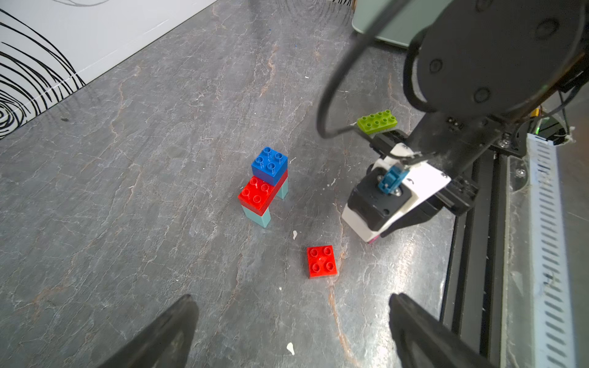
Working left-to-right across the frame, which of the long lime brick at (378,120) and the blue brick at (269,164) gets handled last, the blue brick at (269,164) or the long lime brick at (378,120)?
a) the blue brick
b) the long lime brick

b

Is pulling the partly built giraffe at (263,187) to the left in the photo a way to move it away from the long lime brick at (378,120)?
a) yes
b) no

a

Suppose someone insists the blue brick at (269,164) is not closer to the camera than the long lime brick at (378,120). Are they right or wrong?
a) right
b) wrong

b

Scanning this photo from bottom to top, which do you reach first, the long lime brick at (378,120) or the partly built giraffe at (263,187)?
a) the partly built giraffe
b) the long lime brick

a

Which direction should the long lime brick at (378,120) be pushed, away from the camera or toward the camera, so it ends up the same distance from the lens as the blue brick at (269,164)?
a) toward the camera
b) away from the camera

a

